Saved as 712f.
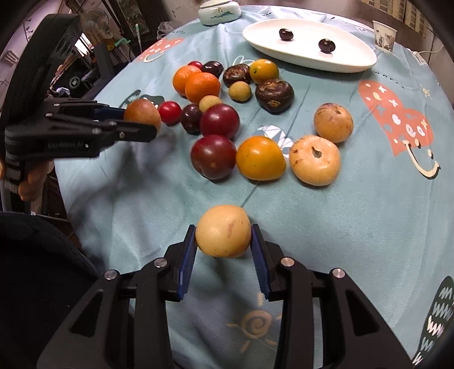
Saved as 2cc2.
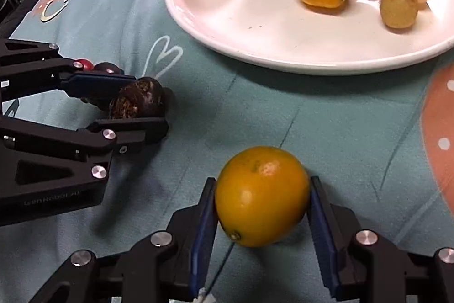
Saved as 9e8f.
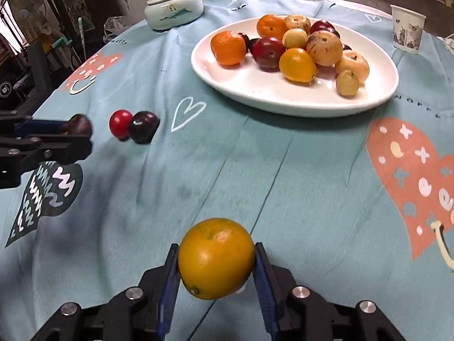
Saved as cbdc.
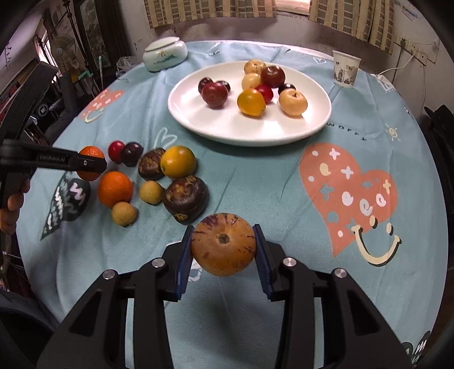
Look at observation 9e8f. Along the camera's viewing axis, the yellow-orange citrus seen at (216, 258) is 0.094 m out.
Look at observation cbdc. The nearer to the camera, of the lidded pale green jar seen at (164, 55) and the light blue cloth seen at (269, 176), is the light blue cloth.
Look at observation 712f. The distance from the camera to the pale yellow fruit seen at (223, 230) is 0.097 m.
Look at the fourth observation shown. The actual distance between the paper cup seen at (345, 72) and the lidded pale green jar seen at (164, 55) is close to 0.451 m.
